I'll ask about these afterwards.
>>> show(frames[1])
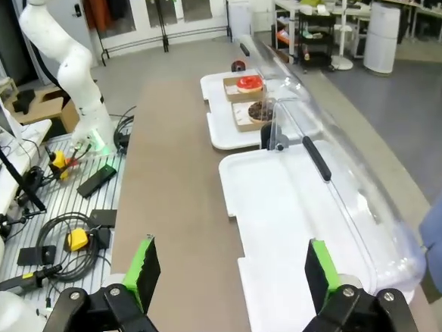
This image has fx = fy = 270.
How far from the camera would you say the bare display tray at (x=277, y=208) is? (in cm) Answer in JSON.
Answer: {"value_cm": 57.2}
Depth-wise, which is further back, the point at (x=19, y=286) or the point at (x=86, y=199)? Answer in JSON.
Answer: {"value": "point at (x=86, y=199)"}
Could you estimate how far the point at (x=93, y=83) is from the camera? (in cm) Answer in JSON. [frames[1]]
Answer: {"value_cm": 88.0}
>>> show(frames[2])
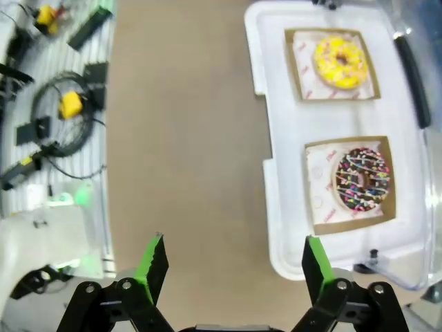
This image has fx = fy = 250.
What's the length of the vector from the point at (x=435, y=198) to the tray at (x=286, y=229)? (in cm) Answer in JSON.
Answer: {"value_cm": 28.6}
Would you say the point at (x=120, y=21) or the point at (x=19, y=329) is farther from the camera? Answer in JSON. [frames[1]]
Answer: {"value": "point at (x=120, y=21)"}
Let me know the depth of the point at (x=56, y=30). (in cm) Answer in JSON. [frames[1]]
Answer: {"value_cm": 72.7}
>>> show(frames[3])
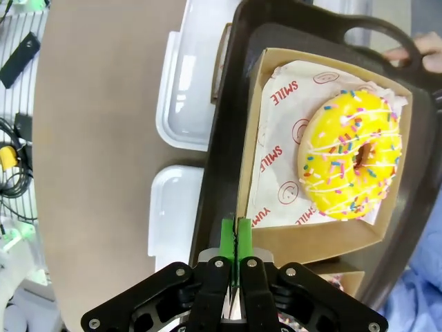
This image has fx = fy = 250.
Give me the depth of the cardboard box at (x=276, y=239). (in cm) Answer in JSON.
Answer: {"value_cm": 17.1}
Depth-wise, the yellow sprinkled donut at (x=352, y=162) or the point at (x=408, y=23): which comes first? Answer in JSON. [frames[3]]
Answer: {"value": "yellow sprinkled donut at (x=352, y=162)"}
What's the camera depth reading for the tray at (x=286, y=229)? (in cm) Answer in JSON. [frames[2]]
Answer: {"value_cm": 36.0}
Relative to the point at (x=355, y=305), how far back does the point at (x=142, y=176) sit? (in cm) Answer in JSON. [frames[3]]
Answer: {"value_cm": 35.1}
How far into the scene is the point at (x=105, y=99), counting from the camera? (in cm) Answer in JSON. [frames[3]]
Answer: {"value_cm": 37.8}
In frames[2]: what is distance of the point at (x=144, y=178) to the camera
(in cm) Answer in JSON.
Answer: {"value_cm": 38.8}
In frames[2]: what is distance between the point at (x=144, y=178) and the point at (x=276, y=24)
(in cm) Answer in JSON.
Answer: {"value_cm": 34.3}
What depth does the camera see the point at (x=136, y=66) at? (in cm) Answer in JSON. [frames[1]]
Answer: {"value_cm": 364.2}
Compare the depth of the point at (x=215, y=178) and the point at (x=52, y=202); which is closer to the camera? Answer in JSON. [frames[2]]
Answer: {"value": "point at (x=215, y=178)"}
